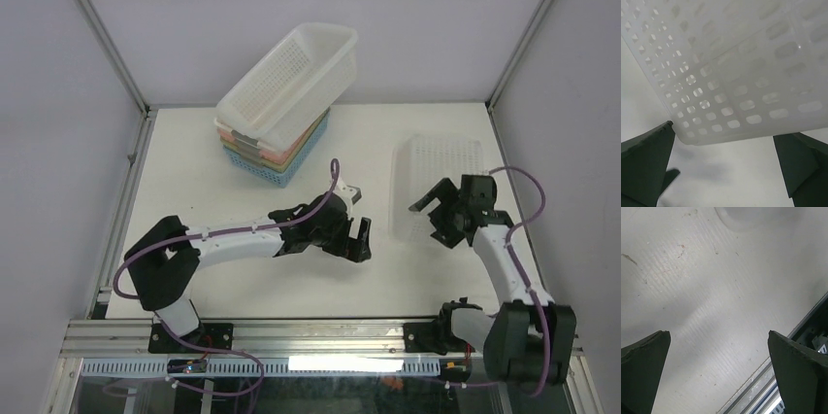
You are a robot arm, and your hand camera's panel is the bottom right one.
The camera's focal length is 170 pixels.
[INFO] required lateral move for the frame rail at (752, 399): Right.
